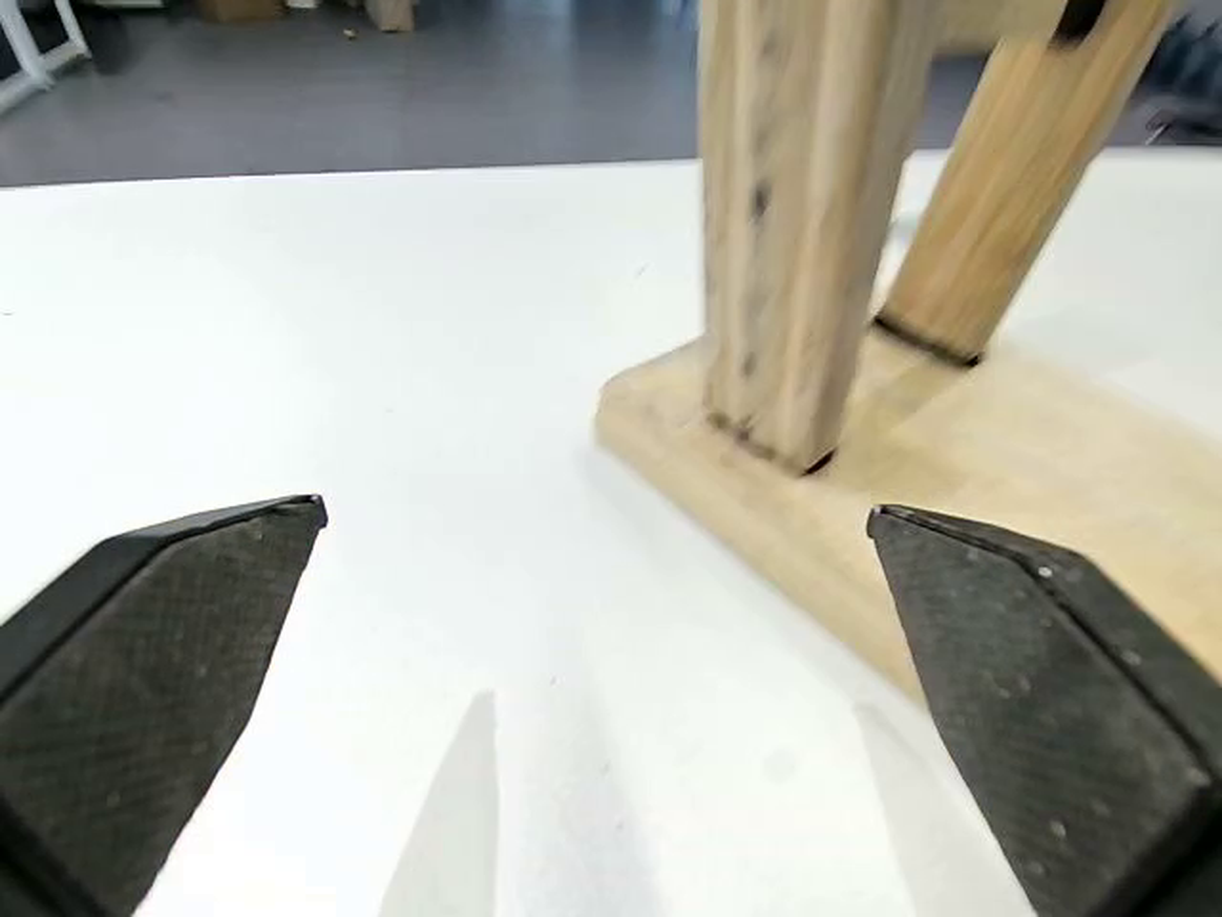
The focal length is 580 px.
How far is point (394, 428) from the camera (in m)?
0.203
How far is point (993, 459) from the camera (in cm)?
17.5
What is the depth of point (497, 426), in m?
0.206
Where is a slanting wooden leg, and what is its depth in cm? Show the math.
Location: (1045, 106)
Endpoints: (963, 128), (1076, 188)
Apparent size = sqrt((1076 - 963)^2 + (188 - 128)^2) = 128 px
True size: about 3.9 cm
Distance from the camera = focal length * true size / apparent size = 580 * 3.9 / 128 = 17.7 cm
